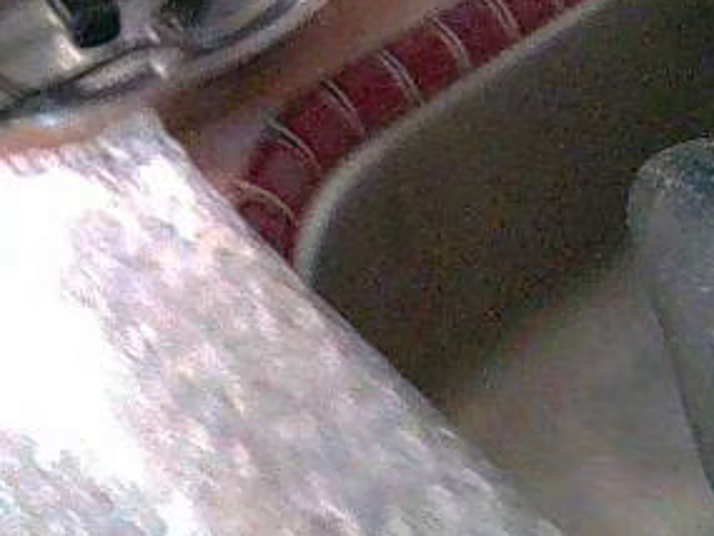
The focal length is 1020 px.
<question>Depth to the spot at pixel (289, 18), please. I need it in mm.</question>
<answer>The depth is 243 mm.</answer>
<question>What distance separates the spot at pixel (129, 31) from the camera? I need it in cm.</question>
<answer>About 26 cm from the camera.</answer>
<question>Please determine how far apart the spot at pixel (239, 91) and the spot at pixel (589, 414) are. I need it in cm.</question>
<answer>18 cm</answer>
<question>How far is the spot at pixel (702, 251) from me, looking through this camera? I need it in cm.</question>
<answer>About 9 cm from the camera.</answer>
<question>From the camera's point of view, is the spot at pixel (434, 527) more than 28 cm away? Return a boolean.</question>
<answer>false</answer>
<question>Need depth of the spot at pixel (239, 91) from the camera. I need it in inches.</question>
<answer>Roughly 10 in from the viewpoint.</answer>
